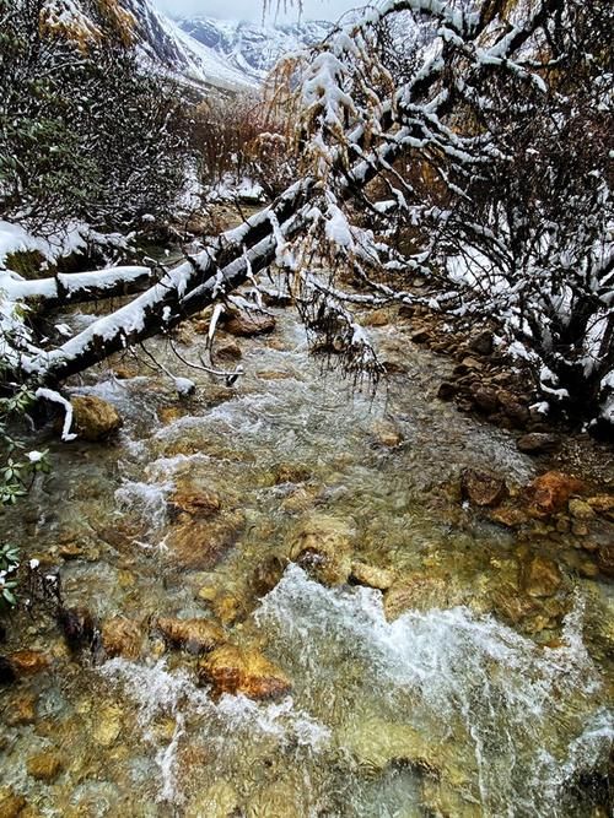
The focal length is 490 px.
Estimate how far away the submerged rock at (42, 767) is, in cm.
219.5
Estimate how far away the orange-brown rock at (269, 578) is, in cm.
328.7
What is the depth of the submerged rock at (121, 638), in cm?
276.4
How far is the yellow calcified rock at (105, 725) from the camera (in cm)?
237.7
